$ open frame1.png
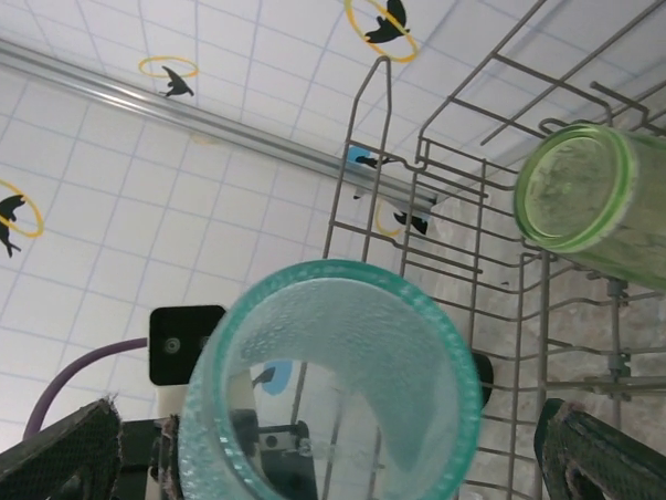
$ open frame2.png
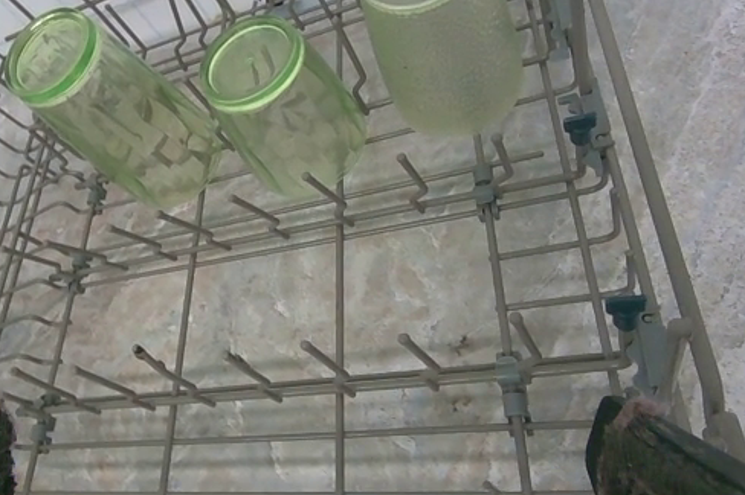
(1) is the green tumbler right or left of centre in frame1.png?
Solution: right
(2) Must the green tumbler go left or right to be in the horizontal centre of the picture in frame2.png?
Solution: right
